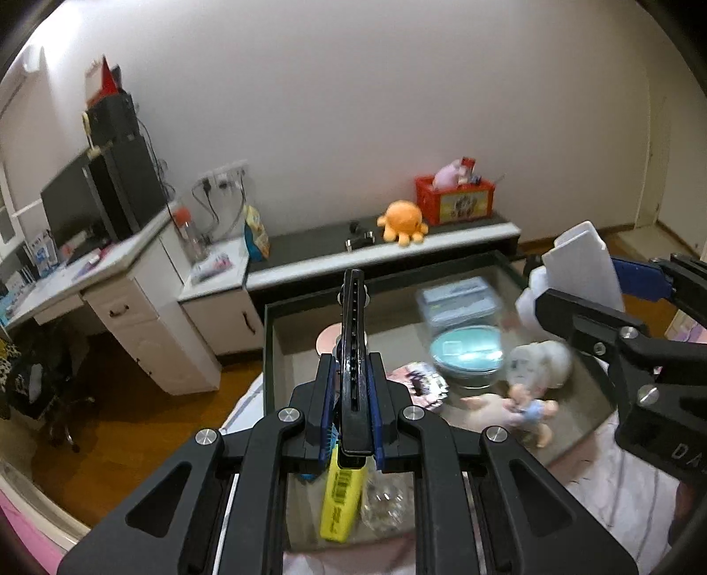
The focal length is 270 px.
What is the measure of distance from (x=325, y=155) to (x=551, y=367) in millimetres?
1109

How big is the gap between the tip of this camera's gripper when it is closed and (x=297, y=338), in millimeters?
167

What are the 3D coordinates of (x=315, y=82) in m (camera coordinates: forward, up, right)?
(0.844, 0.828, -0.126)

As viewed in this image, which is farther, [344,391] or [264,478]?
[344,391]

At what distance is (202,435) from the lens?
63mm

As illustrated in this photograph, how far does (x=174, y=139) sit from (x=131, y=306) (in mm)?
715

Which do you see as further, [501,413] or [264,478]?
[501,413]

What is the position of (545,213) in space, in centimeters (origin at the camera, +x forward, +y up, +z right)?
(138.3, 50.8, 130.2)

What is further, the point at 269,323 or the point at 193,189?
the point at 193,189

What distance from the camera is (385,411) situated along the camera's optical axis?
7.9 cm

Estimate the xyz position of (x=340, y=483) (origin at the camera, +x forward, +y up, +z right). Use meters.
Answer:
(0.157, -0.135, -0.004)

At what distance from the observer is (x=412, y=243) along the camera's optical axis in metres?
1.00

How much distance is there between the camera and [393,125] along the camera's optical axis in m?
1.00

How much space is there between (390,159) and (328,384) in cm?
119.1

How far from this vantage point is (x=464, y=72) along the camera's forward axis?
2.811 ft

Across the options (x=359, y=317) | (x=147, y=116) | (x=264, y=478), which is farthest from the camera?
(x=147, y=116)

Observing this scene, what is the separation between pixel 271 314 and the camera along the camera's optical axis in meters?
0.27

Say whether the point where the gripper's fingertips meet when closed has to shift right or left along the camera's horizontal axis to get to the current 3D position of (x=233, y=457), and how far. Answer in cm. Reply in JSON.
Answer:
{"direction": "left", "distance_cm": 3.2}

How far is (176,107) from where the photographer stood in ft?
2.54

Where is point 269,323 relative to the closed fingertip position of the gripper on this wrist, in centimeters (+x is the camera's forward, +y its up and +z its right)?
(12.9, 0.2, -7.6)

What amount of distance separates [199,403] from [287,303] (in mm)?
1075

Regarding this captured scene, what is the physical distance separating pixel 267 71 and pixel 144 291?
3.069ft

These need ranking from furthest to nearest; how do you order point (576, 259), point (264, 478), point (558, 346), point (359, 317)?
1. point (558, 346)
2. point (359, 317)
3. point (576, 259)
4. point (264, 478)

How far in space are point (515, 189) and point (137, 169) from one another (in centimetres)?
184.7

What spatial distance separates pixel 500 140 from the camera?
1.08m

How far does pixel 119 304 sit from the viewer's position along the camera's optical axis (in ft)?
2.27

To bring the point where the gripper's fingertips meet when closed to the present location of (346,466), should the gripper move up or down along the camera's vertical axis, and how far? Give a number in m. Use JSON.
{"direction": "down", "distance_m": 0.023}
